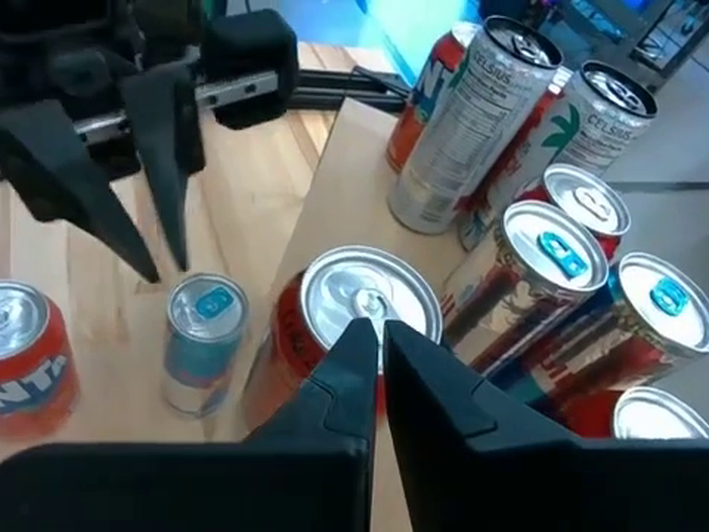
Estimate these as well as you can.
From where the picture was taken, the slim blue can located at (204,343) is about 0.294m away.
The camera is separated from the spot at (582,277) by 0.209m.
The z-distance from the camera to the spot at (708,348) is 0.205m.
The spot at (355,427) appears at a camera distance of 0.061m.
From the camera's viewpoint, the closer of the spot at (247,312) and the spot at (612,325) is the spot at (612,325).
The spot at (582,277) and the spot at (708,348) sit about 0.059m from each other.
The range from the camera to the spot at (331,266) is 0.185m.
